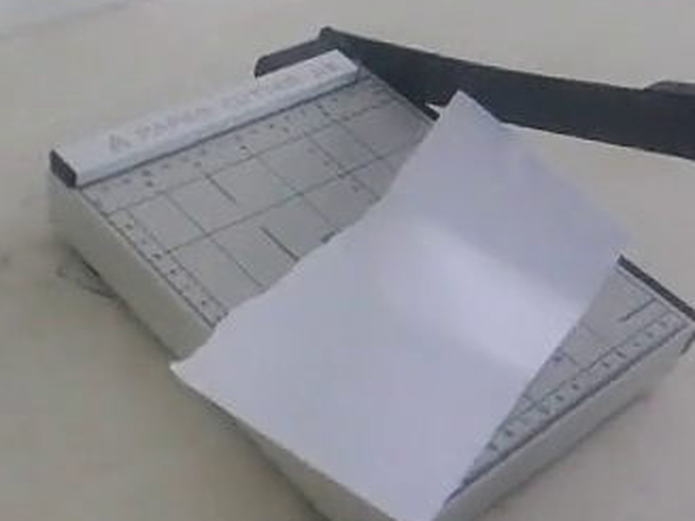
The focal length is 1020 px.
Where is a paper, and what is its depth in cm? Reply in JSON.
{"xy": [383, 362], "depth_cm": 39.0}
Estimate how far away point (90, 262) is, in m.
0.441
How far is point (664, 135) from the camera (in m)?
0.411
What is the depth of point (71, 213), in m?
0.435
